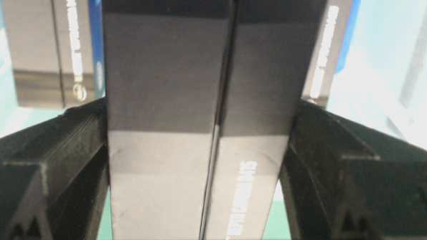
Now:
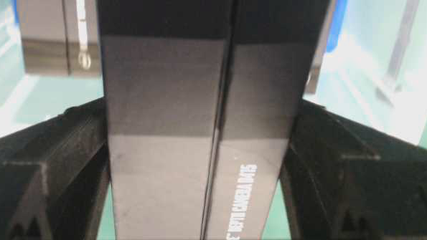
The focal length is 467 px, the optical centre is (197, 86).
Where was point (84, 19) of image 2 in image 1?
[78, 50]
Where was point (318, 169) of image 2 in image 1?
on the gripper
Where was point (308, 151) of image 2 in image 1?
on the gripper
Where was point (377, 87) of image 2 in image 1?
[388, 117]
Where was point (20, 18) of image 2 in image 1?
[11, 46]
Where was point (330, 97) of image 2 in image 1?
hidden
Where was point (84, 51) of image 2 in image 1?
[79, 83]
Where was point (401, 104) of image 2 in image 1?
[416, 137]
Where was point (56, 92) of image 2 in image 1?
hidden
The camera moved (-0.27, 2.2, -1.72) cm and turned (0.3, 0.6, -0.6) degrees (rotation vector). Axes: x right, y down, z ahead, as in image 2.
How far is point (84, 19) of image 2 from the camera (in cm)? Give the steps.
Same point in image 1: (78, 50)
Lens distortion: small
Corrected for the turn = (78, 50) rotated by (-0.3, -0.6, 0.6) degrees = (73, 51)
Shift in y = 51 - 19 = 32 px
Pixels from centre = 51 - 86 = -35 px
Depth = (focal length * move down - pixels from centre * move ahead) / shift = (467 * 2.2 - (-35) * (-1.72)) / 32 = (1027.4 - 60.2) / 32 = 967.2 / 32 = 30.2 cm
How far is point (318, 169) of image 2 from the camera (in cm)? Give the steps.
Same point in image 1: it moves with the camera, so can't triangulate
Depth: about 10.0 cm
